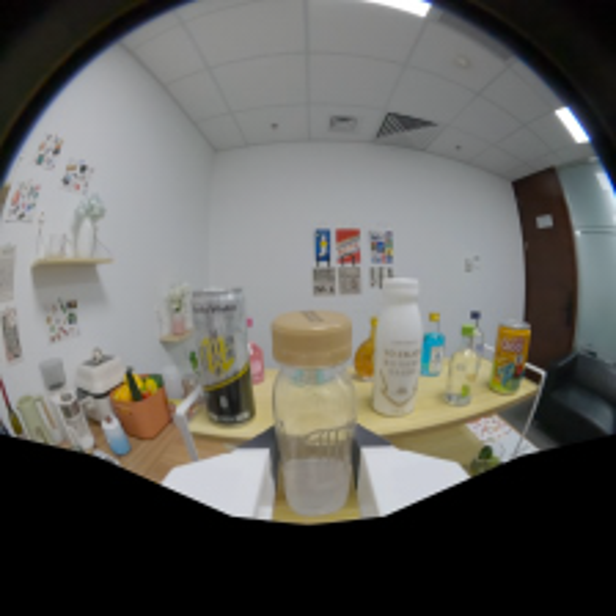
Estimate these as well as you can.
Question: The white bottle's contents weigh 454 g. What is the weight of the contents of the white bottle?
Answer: The contents of the white bottle weigh 454 g.

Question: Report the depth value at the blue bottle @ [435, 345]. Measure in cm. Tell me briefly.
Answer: It's about 32.1 centimeters away.

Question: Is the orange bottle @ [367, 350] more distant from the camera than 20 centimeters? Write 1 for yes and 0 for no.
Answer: 1

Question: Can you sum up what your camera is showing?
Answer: A clear bottle with a tan cap stands between the gripper's white fingers, with other bottles and cans on a light wooden surface behind it in a white-walled room.

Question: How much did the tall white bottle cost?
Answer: I can't tell from the photo.

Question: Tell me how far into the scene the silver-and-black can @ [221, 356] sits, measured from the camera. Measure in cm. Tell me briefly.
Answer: The silver-and-black can @ [221, 356] sits about 20.9 centimeters away.

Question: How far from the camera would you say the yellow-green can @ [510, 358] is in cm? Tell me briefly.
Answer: Depth: 21.7 centimeters.

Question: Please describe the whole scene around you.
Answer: I see a white-walled room with a tiled ceiling, posters on the back wall and a brown door to the right. A light wooden surface holds various drink bottles and cans, with a clear, tan-capped bottle closest to me. To the left are a small wall shelf with a vase and an orange container holding colorful items.

